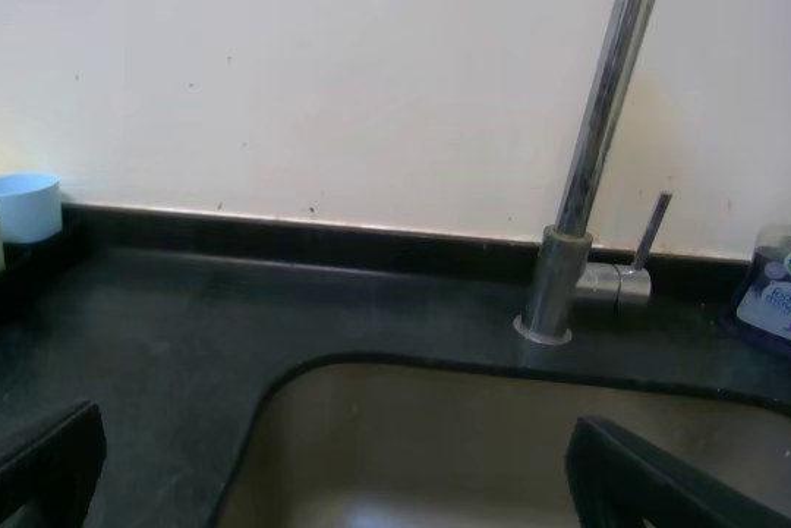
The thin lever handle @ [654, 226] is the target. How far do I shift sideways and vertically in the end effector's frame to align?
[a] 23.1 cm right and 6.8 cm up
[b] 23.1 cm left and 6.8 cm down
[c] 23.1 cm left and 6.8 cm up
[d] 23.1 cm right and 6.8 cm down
d
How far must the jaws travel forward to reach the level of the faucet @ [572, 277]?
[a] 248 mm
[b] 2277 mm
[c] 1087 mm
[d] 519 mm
a
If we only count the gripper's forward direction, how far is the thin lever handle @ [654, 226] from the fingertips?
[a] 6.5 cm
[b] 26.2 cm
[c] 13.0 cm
b
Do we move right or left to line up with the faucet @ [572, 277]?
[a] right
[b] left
a
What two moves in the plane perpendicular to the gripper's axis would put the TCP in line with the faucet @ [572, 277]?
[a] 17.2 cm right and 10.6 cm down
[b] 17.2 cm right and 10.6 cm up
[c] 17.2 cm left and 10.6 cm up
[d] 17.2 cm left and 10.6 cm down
a
